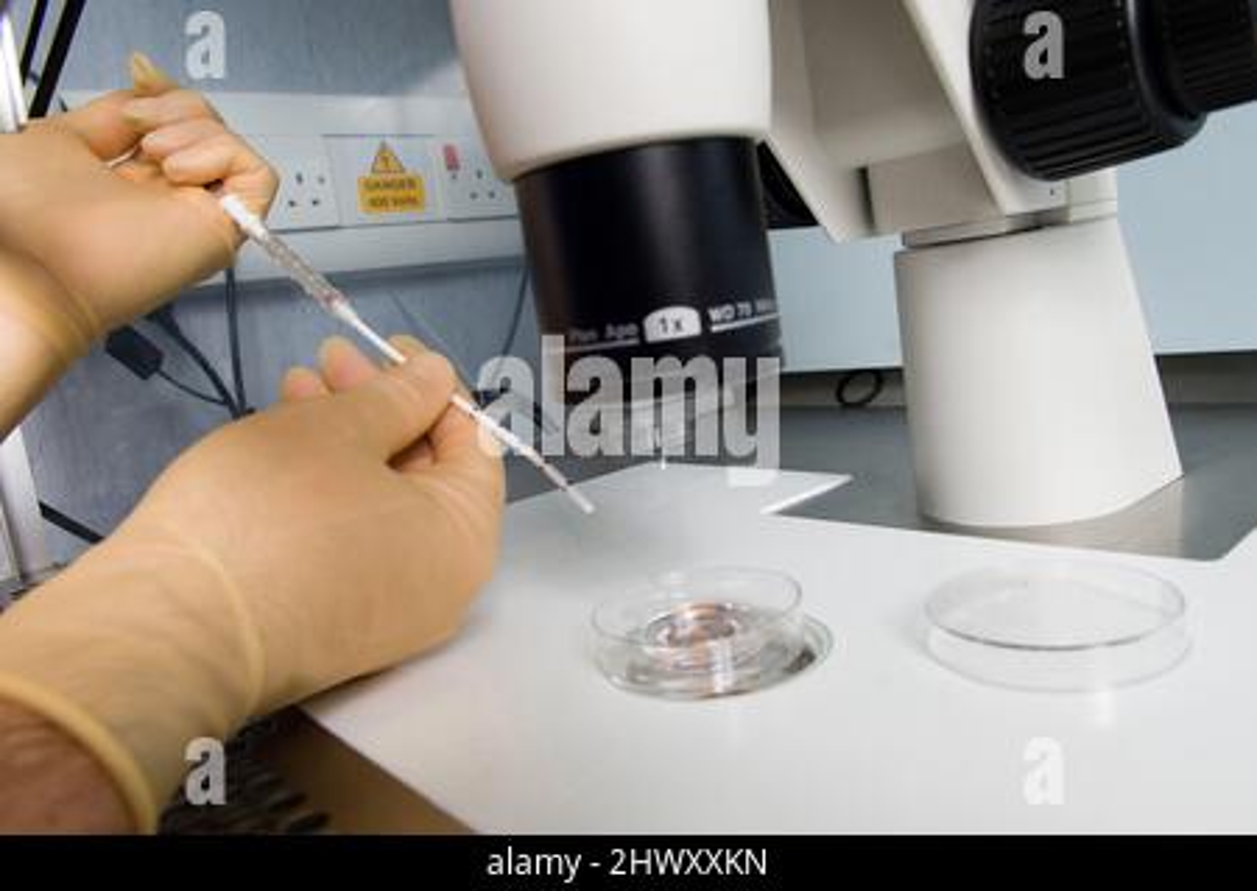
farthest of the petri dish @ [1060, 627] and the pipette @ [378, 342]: pipette
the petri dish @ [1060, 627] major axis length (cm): 8.7
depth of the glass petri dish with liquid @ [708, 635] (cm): 44.2
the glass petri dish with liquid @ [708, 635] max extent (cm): 8.1
